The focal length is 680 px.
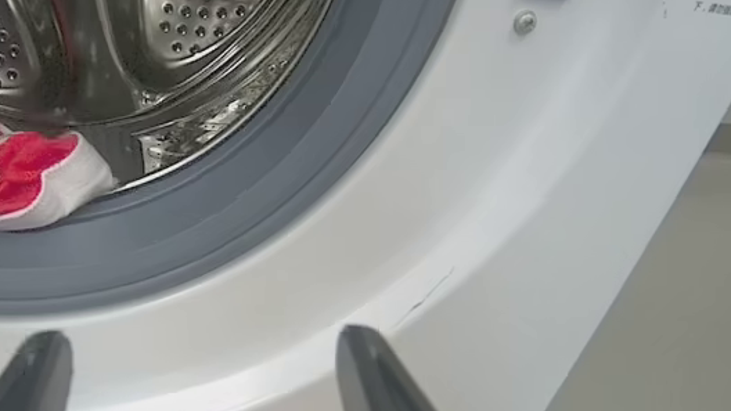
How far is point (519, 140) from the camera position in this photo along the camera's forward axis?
1.068 feet

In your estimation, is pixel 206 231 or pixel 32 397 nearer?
pixel 32 397

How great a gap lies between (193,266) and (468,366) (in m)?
0.165

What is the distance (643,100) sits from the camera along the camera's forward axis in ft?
1.039

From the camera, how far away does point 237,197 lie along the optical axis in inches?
11.89

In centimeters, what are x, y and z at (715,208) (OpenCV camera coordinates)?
(60.4, 1.4, 135.7)

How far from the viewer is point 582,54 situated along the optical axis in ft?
1.021

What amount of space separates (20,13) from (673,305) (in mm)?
920

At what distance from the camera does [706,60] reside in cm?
31.6

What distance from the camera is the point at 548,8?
0.982ft

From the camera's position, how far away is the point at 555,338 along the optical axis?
1.282 ft

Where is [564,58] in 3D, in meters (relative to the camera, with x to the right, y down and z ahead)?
(0.079, -0.059, 0.313)

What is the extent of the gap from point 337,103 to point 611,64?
4.37 inches

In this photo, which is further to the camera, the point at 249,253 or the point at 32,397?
the point at 249,253

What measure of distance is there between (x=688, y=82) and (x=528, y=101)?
6.3cm

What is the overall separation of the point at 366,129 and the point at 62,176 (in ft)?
0.505

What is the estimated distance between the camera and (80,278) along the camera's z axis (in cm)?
29.5

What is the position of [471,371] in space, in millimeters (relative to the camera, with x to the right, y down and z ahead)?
(58, 93, 386)

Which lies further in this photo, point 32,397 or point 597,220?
point 597,220

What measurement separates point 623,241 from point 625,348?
0.622 meters

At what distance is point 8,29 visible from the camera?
1.824 feet
